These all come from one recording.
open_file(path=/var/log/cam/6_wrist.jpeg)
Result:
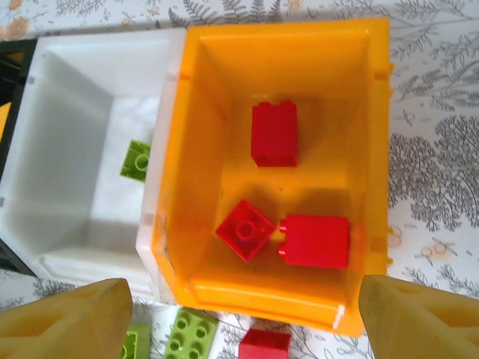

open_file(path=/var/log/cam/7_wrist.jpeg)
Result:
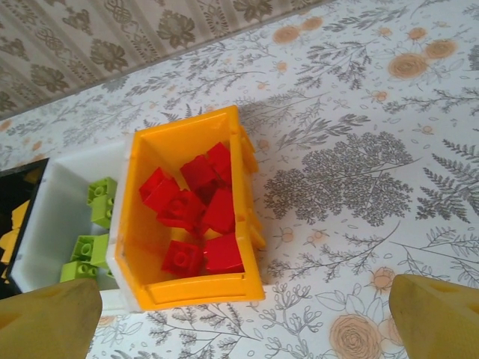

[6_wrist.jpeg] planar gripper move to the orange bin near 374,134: Right 6.7 centimetres, up 3.0 centimetres.
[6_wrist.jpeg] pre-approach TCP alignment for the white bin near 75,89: Left 13.7 centimetres, up 3.8 centimetres.
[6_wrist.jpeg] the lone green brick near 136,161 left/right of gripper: Left.
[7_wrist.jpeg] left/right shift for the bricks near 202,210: Left 4.0 centimetres.
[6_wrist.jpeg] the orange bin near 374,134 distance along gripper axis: 7.3 centimetres.
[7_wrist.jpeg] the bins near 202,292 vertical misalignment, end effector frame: Down 12.8 centimetres.
